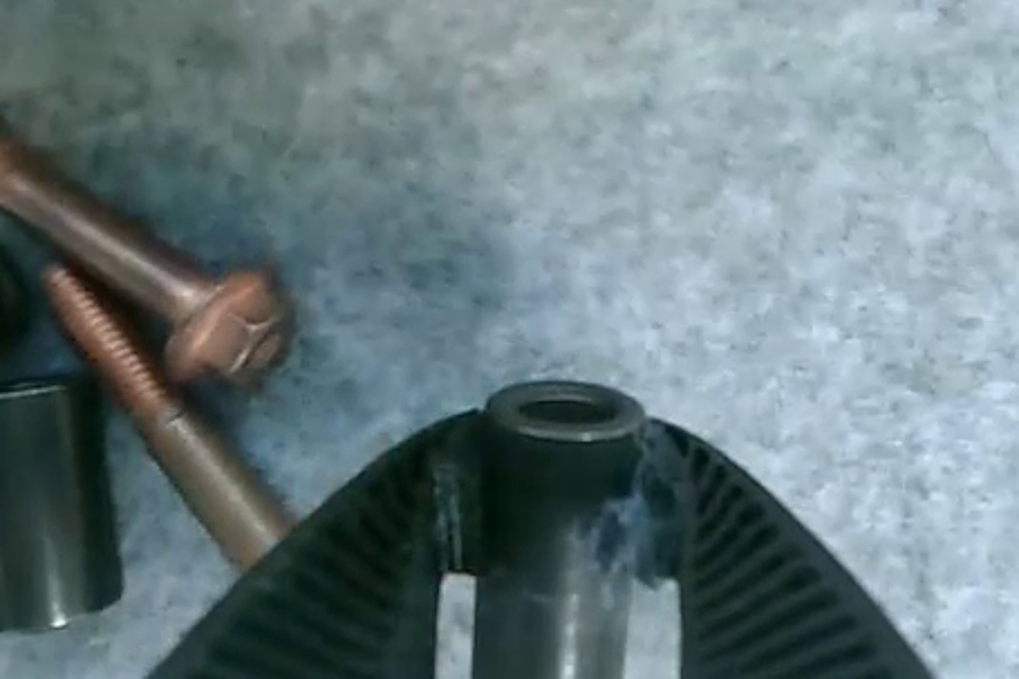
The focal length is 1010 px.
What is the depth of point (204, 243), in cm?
15.3
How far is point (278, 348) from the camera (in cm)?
14.9
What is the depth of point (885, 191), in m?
0.15
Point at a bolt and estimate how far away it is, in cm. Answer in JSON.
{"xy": [101, 243], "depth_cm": 14.6}
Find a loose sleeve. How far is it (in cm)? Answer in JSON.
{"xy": [36, 500], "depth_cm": 14.0}
